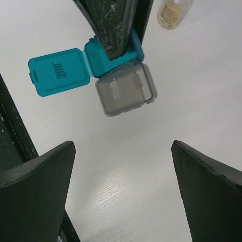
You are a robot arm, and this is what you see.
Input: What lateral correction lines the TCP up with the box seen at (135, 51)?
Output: 0.8 cm to the right
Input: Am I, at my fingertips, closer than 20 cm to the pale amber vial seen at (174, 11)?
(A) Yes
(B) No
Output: B
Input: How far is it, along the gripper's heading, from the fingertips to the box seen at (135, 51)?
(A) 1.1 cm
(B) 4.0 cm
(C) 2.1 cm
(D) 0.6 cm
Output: B
